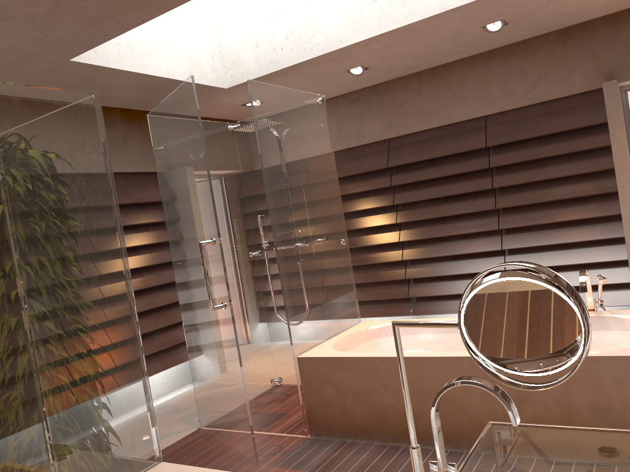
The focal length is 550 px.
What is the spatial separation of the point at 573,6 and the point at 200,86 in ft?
9.24

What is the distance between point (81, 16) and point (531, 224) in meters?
3.84

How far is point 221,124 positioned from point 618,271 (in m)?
3.48

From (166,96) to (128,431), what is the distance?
335 cm

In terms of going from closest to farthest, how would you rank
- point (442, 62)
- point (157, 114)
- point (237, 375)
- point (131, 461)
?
point (131, 461) → point (237, 375) → point (157, 114) → point (442, 62)

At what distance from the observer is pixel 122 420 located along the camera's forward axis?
1.66m

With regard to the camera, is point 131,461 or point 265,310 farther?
point 265,310

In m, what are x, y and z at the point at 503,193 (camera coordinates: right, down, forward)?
(1.72, -0.39, 4.96)

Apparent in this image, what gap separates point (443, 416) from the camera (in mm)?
2856

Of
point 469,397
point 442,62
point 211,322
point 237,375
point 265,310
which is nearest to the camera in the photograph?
point 469,397

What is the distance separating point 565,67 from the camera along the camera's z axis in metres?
4.60

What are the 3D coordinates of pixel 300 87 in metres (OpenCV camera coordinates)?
(-0.13, -1.33, 4.89)

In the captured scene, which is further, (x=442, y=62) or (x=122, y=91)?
(x=442, y=62)

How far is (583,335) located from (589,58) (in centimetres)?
450

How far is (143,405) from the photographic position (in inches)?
68.1

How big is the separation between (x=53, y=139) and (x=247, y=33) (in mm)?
3087

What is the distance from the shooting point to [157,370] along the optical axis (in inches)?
189

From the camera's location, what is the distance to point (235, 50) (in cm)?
443

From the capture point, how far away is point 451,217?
526cm

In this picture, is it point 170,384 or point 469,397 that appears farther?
point 170,384

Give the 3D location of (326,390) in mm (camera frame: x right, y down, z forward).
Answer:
(71, 914, 3224)

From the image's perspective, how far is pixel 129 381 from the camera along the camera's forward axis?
66.8 inches

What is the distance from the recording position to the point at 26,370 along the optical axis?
1.48 m
